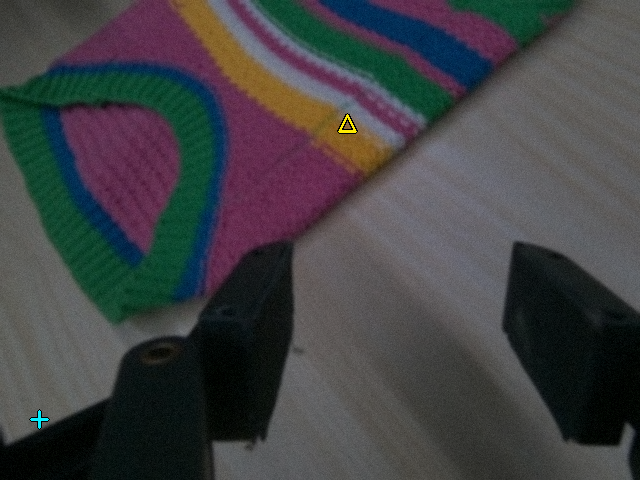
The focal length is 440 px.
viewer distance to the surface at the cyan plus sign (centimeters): 15.6
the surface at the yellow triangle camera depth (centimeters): 16.2
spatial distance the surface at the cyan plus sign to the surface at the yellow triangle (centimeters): 14.9
